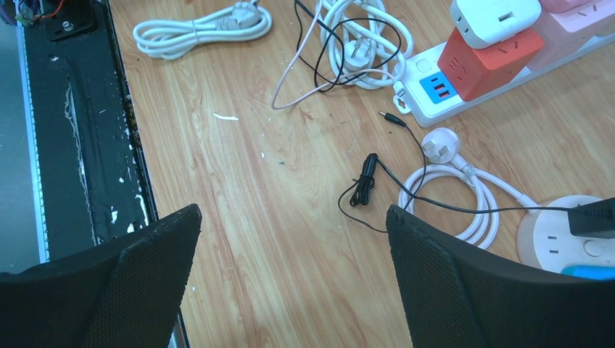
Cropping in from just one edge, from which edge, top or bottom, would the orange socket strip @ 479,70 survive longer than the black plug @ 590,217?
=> bottom
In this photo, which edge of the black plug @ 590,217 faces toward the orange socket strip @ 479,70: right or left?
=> left
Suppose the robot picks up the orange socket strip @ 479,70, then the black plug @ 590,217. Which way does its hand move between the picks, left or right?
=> right
